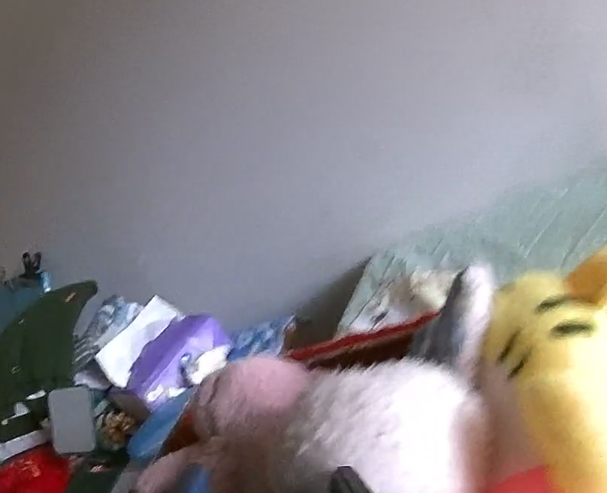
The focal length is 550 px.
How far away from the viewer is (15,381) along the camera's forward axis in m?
0.69

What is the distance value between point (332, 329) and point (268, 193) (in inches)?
8.97

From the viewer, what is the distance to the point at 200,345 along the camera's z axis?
694 mm

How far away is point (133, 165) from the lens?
78.9 centimetres

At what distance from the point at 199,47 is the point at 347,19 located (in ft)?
0.62

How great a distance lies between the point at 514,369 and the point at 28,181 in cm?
88.3

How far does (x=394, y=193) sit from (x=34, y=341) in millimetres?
518

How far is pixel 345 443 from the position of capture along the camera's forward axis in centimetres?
16.2

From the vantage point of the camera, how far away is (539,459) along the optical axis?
160 mm

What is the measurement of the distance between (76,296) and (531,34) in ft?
2.24

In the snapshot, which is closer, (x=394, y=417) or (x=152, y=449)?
(x=394, y=417)

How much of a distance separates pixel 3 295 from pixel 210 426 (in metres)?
0.91

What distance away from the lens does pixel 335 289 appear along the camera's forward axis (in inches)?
31.10

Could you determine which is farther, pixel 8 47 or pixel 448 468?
pixel 8 47

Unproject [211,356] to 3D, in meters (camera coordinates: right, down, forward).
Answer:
(-0.115, 0.136, 0.684)

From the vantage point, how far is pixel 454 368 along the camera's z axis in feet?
0.65

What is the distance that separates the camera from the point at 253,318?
2.834 feet

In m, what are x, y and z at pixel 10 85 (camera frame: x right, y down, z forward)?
(-0.453, -0.271, 0.776)

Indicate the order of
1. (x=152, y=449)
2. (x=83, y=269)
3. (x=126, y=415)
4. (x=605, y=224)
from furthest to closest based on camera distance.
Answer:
(x=83, y=269), (x=126, y=415), (x=152, y=449), (x=605, y=224)

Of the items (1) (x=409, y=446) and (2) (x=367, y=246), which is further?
(2) (x=367, y=246)

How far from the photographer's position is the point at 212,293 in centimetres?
86.3

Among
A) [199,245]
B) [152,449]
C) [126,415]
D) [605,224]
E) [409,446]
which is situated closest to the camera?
[409,446]

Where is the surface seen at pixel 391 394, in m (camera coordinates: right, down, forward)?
(0.028, 0.046, 0.173)
